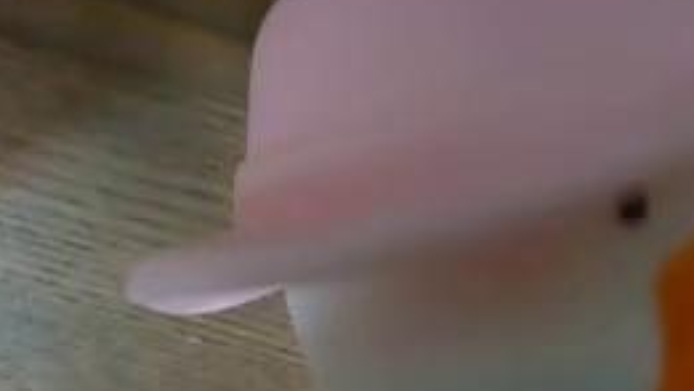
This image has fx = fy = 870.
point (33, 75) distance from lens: 12.2 centimetres
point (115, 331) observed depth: 13.6 centimetres
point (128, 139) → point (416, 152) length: 5.6 centimetres
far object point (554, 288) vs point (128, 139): Point (128, 139)
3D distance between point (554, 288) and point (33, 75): 8.0 centimetres
